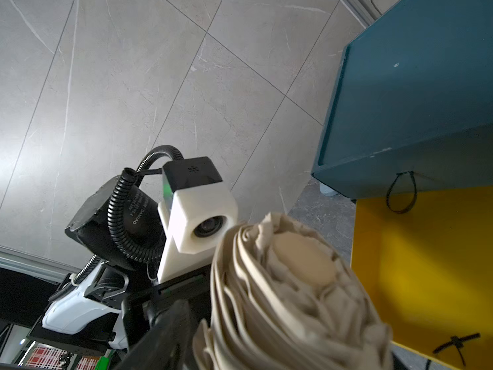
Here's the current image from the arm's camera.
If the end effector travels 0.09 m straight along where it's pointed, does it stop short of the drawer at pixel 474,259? Yes
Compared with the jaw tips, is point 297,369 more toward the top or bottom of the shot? Point 297,369 is nearer the bottom of the shot than the jaw tips.
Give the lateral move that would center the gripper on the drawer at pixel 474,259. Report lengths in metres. From here, 0.214 m to the right.
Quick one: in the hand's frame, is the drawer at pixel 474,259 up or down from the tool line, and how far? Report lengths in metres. It's 0.082 m down in the gripper's frame.
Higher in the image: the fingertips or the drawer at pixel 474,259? The drawer at pixel 474,259 is higher in the image.
